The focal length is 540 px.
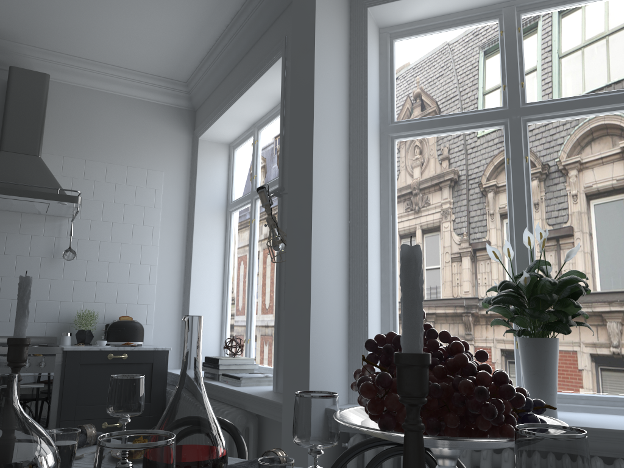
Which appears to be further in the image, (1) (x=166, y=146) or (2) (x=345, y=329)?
(1) (x=166, y=146)

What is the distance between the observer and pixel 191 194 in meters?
4.85

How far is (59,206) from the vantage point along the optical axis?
155 inches

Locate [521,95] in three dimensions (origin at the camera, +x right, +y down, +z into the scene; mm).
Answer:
(1054, -695, 2721)

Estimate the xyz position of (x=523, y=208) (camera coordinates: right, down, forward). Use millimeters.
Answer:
(1019, -122, 2608)

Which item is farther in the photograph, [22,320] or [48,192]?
[48,192]

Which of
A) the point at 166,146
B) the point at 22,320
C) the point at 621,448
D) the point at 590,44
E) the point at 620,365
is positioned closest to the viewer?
the point at 22,320

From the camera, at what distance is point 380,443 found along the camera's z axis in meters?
1.41

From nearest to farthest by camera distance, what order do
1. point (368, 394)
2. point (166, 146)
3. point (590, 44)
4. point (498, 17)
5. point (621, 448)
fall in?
1. point (368, 394)
2. point (621, 448)
3. point (590, 44)
4. point (498, 17)
5. point (166, 146)

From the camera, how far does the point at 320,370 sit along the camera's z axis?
2.33 meters

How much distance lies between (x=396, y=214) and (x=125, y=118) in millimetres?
2879

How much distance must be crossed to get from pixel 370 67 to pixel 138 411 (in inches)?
86.4

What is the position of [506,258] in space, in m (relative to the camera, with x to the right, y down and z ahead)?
(0.95, 0.12, 2.64)

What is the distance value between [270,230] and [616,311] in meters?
1.63

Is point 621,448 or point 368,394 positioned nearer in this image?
point 368,394

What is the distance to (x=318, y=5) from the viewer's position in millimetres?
2583

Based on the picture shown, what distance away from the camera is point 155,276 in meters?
4.61

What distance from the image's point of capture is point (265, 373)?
153 inches

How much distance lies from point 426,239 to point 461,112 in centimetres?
69

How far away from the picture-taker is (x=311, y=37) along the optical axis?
8.33 ft

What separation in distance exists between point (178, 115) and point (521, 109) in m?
3.21

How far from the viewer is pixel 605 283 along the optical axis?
2.45m

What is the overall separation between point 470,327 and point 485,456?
711 mm
